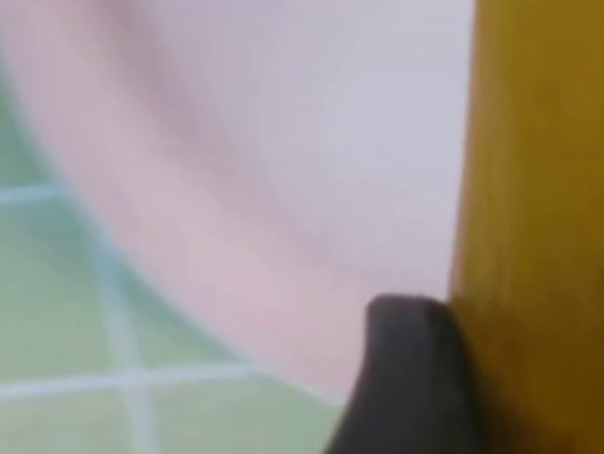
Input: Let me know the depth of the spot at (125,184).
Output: The spot at (125,184) sits about 24.4 cm away.
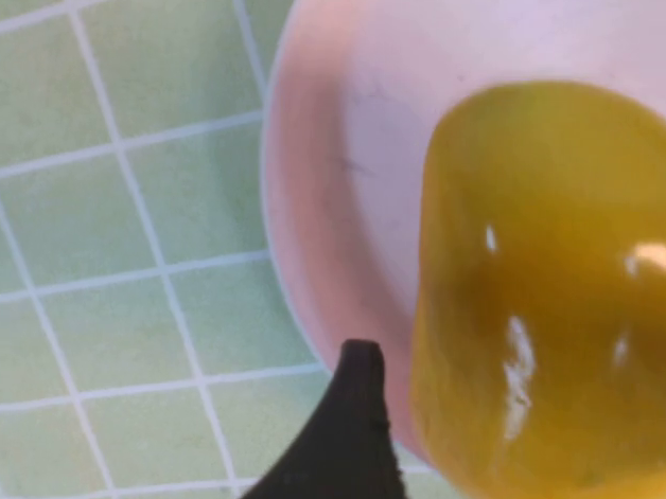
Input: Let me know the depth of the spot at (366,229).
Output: The spot at (366,229) sits about 18.5 cm away.
